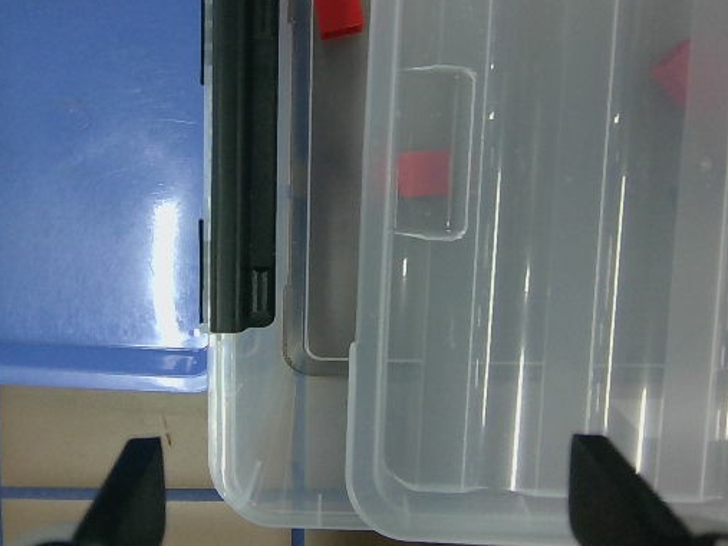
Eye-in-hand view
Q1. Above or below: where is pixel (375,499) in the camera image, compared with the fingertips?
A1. below

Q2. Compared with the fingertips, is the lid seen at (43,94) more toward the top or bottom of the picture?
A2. top

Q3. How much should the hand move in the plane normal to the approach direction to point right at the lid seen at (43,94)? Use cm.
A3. left by 21.8 cm; up by 10.3 cm

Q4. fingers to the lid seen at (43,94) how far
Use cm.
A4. roughly 42.3 cm

